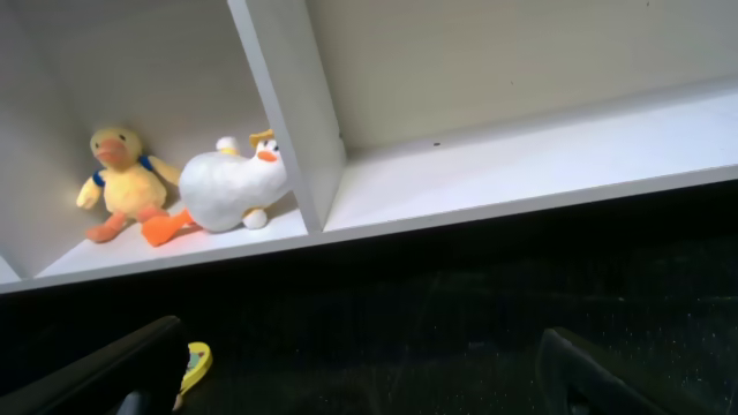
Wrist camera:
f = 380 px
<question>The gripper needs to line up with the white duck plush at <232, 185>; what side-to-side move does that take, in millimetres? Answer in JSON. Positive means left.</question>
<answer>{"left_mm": 126}</answer>
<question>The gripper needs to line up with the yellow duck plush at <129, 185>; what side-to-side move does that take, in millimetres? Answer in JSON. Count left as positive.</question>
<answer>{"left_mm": 278}</answer>
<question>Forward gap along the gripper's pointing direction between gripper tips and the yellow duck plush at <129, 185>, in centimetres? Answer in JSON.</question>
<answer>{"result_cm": 31.5}</answer>
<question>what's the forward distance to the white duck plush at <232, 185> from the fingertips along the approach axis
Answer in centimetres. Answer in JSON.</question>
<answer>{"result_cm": 23.5}</answer>
